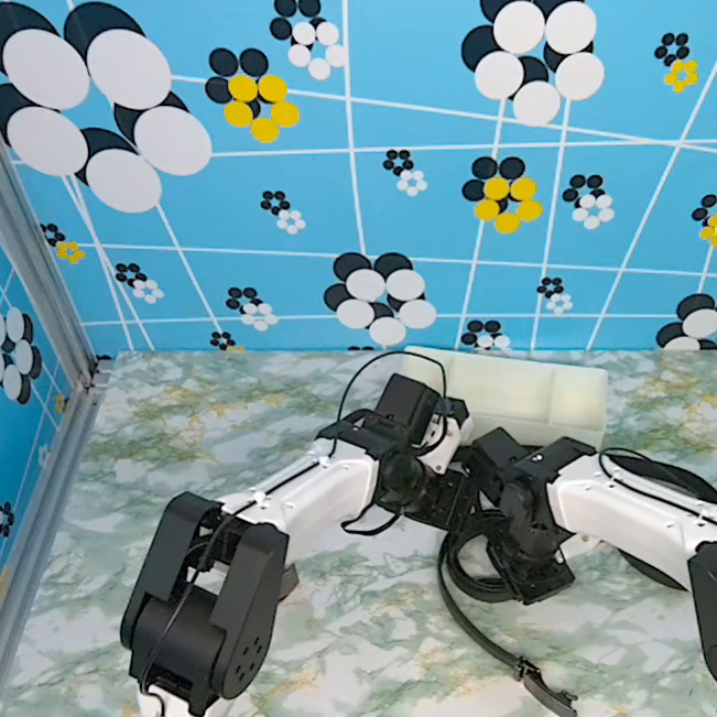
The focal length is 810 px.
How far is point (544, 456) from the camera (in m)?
0.77
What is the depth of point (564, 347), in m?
1.24
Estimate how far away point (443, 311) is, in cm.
120.4
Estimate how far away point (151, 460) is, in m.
1.12
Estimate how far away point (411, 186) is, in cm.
104.3
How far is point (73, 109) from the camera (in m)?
0.95
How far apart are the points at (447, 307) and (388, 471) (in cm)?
49.2
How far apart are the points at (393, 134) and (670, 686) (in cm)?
72.2
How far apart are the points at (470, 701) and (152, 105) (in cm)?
78.1
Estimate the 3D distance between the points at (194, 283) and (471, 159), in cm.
43.5
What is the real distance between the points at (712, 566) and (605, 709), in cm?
39.5
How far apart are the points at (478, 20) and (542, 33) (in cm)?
7.3
